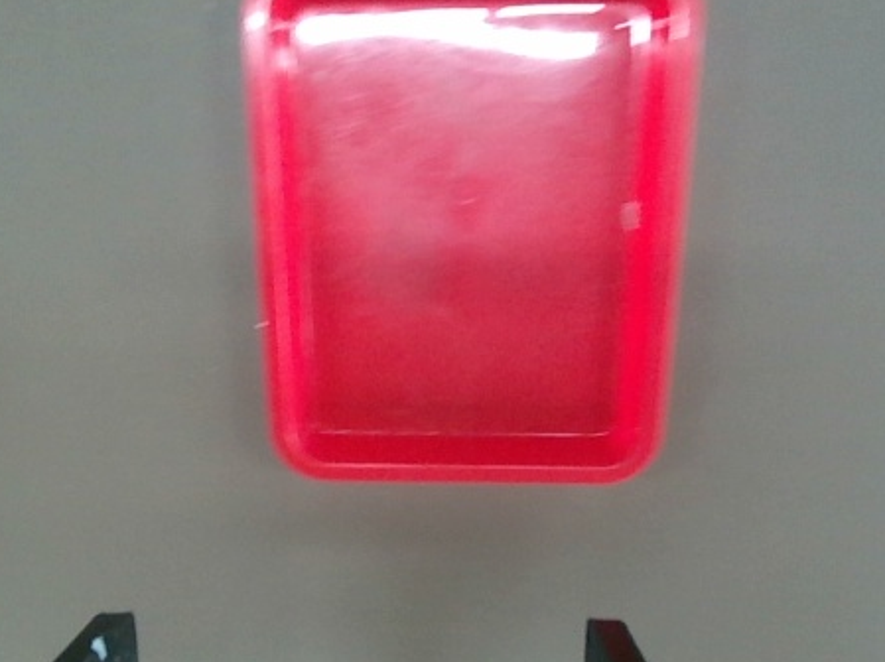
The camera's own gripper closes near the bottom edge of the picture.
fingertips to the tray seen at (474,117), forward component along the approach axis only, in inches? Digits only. 13.4
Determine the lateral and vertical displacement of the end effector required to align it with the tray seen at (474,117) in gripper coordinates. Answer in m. right 0.049 and up 0.174
